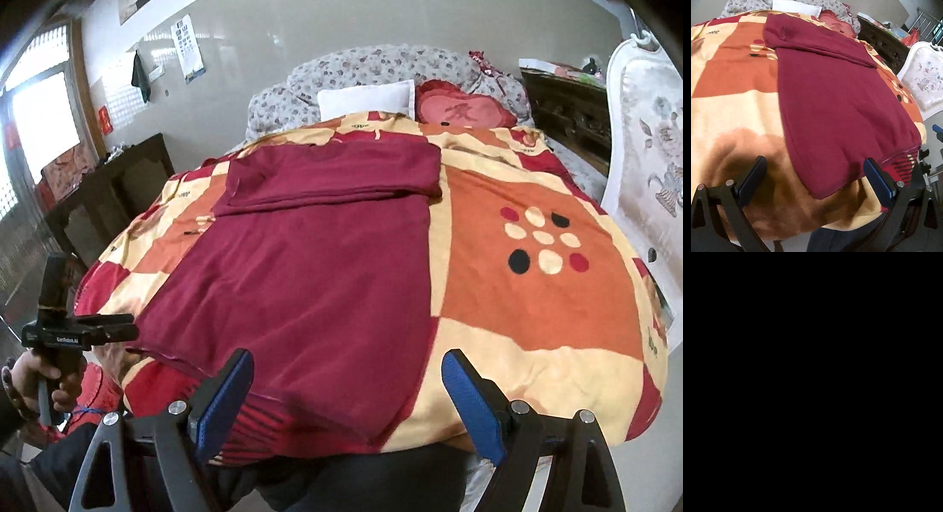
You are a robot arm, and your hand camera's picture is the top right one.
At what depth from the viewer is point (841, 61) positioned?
0.277 meters

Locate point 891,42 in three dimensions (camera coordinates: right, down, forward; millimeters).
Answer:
(791, -886, 835)

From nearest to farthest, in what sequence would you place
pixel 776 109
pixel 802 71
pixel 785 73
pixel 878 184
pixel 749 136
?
1. pixel 878 184
2. pixel 749 136
3. pixel 776 109
4. pixel 785 73
5. pixel 802 71

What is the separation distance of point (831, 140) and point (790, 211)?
0.089 m

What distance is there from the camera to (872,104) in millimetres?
216

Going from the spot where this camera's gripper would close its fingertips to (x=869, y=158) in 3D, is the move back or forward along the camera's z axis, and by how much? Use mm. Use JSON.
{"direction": "back", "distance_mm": 29}

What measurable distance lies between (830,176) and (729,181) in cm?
9.2

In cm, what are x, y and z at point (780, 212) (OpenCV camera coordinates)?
(-3.3, 8.0, 8.5)

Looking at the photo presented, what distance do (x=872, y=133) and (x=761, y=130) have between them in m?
0.152

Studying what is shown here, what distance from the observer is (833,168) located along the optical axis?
11.8 centimetres

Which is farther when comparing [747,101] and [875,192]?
[747,101]

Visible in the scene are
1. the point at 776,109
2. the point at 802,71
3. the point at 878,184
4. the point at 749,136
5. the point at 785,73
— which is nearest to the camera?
the point at 878,184

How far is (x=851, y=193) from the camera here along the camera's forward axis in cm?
12.3

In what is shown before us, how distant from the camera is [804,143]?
0.403ft

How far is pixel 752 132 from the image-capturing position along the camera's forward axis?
0.368 feet

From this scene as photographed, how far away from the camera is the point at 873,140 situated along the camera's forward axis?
15.9 centimetres

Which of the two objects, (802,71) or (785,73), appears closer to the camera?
(785,73)

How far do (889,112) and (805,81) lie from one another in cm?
19.3

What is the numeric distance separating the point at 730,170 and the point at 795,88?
132 mm

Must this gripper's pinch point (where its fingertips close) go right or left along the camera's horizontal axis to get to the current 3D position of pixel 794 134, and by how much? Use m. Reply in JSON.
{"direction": "left", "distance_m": 0.022}

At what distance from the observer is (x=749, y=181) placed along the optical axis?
0.230 feet

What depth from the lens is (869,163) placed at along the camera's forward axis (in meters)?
0.096

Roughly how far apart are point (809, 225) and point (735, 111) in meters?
0.149

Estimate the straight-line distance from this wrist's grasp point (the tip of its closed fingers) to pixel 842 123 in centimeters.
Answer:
5.7

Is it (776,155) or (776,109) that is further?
(776,109)

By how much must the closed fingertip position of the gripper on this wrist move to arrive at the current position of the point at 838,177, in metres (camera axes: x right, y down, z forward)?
(0.025, 0.019, -0.016)

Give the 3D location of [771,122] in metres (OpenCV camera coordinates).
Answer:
(-0.051, -0.004, 0.127)
